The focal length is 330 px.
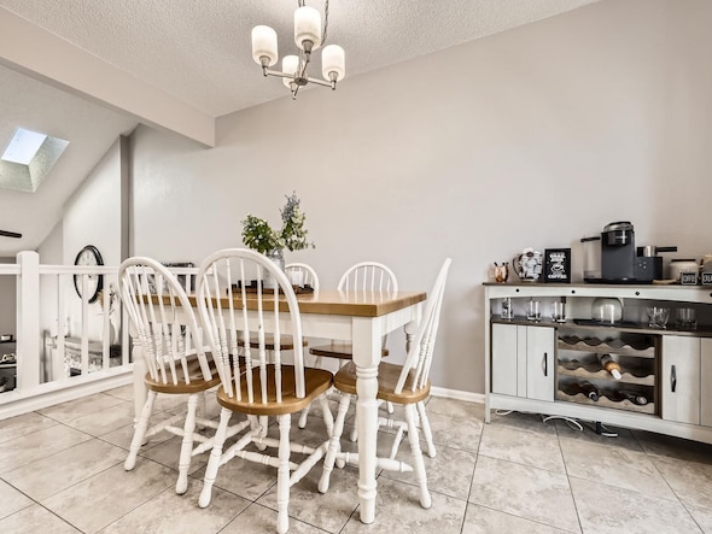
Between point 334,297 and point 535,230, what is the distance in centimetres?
152

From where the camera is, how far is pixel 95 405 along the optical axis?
234cm

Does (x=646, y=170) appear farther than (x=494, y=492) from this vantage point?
Yes

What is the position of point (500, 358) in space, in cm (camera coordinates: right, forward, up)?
(90, 201, -57)

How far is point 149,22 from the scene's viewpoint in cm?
231

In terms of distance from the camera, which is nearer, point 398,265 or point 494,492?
point 494,492

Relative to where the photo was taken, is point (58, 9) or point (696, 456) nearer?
point (696, 456)

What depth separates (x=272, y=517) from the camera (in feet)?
4.06

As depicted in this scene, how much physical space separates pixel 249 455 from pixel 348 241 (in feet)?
6.12

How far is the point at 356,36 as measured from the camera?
2412 millimetres

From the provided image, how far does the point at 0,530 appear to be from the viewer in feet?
3.87

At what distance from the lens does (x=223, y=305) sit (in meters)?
1.40

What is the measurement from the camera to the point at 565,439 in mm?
1817

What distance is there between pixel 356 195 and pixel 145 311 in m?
1.85

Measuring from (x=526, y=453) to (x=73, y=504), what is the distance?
2072 mm

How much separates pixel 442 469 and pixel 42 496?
5.72 ft

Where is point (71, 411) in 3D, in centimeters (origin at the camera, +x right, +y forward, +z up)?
(-195, 223, -99)

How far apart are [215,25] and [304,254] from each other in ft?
5.95

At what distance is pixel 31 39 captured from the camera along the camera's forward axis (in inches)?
89.2

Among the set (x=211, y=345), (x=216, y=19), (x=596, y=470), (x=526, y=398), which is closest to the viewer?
(x=211, y=345)

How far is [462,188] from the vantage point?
2.44 metres

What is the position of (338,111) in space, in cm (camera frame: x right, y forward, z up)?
(-15, 294, 138)

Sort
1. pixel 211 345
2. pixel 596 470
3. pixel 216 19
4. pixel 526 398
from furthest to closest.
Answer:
1. pixel 216 19
2. pixel 526 398
3. pixel 596 470
4. pixel 211 345
